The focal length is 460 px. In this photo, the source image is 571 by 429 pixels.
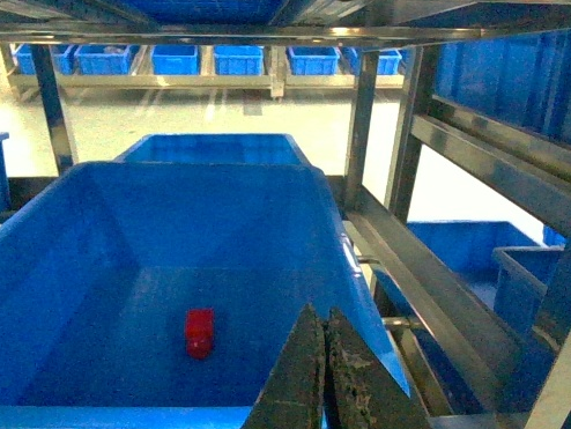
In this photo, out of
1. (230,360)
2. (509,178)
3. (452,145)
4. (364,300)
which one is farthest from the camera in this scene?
(452,145)

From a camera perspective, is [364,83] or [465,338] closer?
[465,338]

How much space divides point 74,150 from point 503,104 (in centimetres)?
87.1

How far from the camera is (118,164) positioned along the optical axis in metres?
0.62

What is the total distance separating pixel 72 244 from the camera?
559 millimetres

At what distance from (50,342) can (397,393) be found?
52.3 centimetres

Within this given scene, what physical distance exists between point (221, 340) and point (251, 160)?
1.889ft

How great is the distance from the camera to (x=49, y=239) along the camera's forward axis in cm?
49.8

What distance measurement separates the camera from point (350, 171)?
3.465ft

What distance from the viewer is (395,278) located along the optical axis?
30.96 inches

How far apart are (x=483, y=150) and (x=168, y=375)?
1.841ft

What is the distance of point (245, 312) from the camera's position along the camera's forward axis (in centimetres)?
59.0

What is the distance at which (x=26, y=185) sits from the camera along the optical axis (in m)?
1.04

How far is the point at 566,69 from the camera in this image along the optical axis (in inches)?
24.26

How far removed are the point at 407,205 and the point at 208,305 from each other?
619 millimetres

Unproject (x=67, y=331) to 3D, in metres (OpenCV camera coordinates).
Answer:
(-0.257, 0.138, 0.539)

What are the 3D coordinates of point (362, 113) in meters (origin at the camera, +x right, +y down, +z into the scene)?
(0.162, -0.215, 0.999)

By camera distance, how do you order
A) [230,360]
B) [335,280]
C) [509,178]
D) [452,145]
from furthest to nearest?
[452,145], [509,178], [230,360], [335,280]

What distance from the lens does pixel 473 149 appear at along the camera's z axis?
76.2 cm

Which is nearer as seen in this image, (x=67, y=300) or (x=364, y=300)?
(x=364, y=300)

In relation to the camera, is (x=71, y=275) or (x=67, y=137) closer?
(x=71, y=275)

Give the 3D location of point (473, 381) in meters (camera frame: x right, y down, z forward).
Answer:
(0.206, 0.184, 0.514)

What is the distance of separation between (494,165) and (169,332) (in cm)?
51.8
